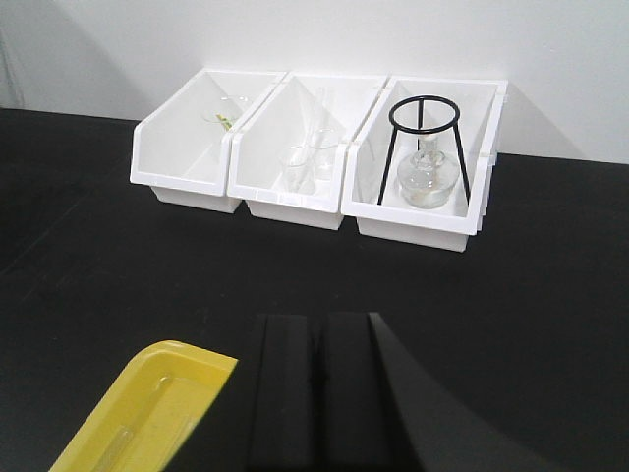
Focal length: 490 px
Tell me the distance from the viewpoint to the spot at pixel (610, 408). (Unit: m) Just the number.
0.426
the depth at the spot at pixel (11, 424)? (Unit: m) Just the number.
0.499
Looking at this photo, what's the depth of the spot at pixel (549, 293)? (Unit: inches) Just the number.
20.6
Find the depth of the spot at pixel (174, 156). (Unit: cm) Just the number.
75.4
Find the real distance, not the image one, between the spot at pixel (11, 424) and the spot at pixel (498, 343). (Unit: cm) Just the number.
50.1
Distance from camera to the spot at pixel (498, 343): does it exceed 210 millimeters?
Yes
